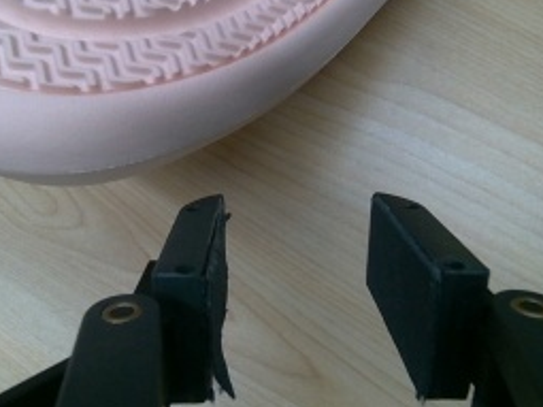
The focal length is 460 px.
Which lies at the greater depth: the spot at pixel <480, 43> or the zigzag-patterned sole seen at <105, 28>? The spot at pixel <480, 43> is further away.
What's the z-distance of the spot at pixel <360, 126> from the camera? Its depth is about 0.205 m.
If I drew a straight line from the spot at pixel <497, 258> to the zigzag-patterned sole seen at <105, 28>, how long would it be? Just about 0.167 m.
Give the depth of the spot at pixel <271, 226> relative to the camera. Around 0.196 m.
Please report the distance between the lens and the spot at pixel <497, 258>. Depth: 0.190 m.
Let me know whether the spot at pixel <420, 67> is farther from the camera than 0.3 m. No
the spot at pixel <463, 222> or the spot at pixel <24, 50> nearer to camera The spot at pixel <24, 50> is closer.
